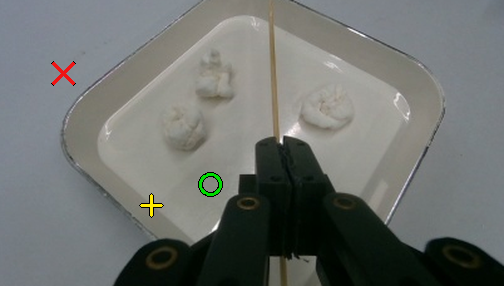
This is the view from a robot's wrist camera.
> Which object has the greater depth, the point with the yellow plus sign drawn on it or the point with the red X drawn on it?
the point with the red X drawn on it
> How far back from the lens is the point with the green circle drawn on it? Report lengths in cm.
13.3cm
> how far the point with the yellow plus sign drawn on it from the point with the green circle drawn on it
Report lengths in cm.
3.0cm
